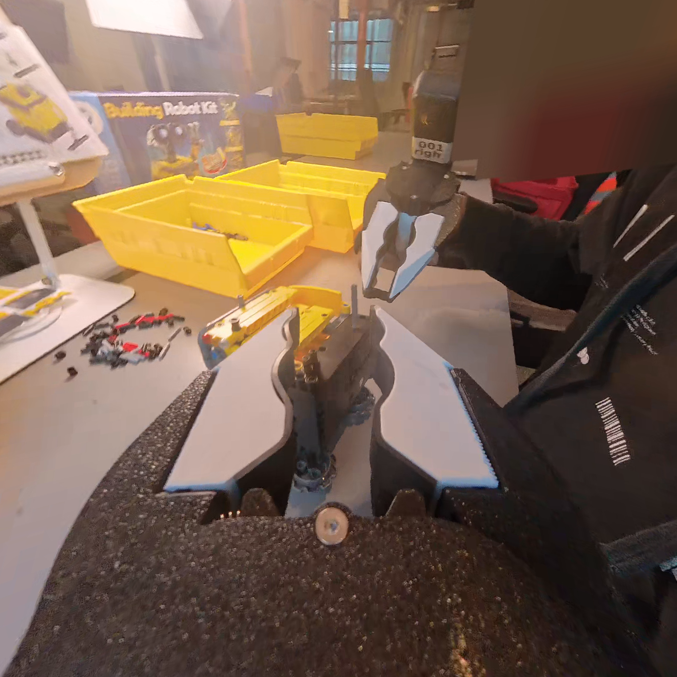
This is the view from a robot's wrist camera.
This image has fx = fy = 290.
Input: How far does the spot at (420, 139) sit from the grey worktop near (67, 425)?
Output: 427 millimeters
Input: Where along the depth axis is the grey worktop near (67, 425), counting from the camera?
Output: 274 millimeters
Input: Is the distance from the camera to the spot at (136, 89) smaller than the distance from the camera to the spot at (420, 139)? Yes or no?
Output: No
